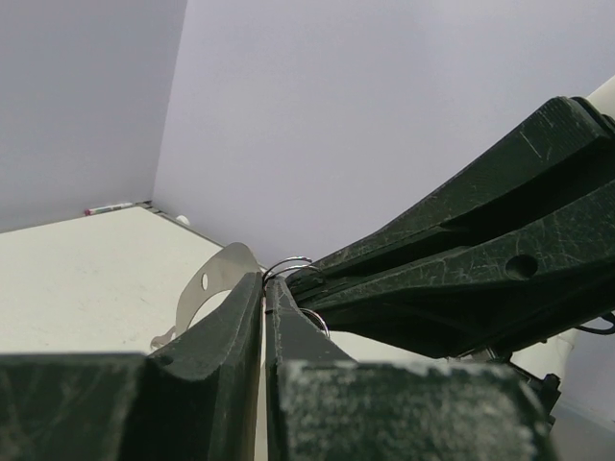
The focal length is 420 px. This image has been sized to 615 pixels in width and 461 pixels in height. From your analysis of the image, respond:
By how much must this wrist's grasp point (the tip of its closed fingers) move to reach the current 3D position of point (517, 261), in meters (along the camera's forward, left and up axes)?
(-0.007, -0.084, 0.008)

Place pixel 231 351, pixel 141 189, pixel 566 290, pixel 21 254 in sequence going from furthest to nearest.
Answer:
pixel 141 189
pixel 21 254
pixel 566 290
pixel 231 351

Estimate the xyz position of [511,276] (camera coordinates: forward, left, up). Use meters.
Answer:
(0.140, -0.067, -0.015)

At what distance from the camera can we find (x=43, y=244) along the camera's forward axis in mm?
655

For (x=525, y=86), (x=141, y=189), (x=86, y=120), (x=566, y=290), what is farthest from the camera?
(x=141, y=189)

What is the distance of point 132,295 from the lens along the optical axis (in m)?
0.60

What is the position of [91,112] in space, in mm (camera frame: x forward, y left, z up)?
(756, 407, 222)

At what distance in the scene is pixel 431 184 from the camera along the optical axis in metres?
0.73

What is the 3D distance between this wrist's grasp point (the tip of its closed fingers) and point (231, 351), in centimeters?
7.0

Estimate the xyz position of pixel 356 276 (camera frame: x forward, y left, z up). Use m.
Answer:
(0.156, -0.018, -0.017)

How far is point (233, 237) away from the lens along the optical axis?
0.92 m

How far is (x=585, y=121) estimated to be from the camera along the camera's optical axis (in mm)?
140

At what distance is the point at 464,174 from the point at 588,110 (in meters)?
0.04

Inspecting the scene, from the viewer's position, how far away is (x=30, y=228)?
73.4 centimetres

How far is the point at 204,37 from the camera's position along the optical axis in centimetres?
86.3

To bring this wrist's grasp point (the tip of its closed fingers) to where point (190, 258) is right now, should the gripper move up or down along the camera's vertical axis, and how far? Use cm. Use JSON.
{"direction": "down", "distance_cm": 3.4}

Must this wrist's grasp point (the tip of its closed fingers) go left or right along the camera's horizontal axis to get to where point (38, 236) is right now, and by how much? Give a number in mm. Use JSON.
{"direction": "left", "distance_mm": 441}

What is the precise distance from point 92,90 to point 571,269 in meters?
0.82

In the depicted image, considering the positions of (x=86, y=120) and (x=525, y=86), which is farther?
(x=86, y=120)

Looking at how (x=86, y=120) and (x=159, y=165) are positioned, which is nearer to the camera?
(x=86, y=120)

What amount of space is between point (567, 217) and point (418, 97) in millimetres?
631

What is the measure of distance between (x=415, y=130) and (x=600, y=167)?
610 mm

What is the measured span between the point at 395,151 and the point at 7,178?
0.67 meters

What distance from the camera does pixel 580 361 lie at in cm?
68.6

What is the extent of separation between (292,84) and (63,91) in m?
0.41

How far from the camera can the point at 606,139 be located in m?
0.14

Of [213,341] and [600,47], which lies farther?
[600,47]
